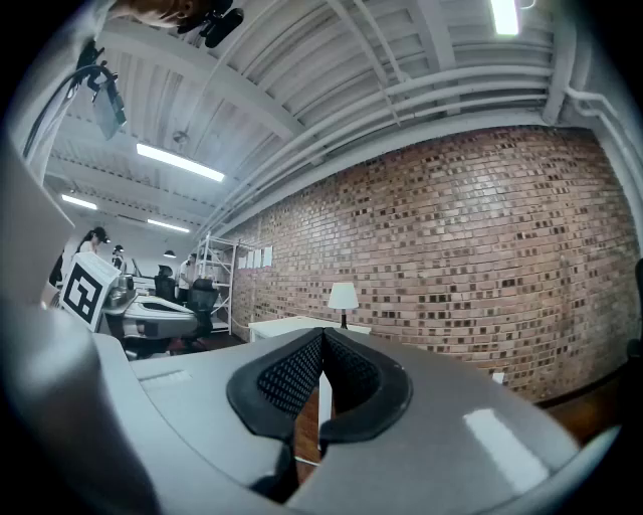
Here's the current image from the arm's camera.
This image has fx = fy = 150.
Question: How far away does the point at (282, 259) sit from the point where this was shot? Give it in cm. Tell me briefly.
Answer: Seen from the camera, the point at (282, 259) lies at a depth of 193.9 cm.

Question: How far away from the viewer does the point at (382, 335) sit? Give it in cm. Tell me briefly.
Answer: Along the camera's viewing axis, the point at (382, 335) is 106.7 cm out.

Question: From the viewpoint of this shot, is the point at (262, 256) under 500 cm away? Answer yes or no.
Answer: yes

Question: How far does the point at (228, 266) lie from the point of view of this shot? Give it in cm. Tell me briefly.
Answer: The distance between the lens and the point at (228, 266) is 289.5 cm.

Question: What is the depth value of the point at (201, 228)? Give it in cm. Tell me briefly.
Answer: The camera sees the point at (201, 228) at a depth of 378.3 cm.

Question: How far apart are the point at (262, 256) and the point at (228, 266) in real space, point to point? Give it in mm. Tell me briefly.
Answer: A string stretched from the point at (262, 256) to the point at (228, 266) would measure 1267 mm.

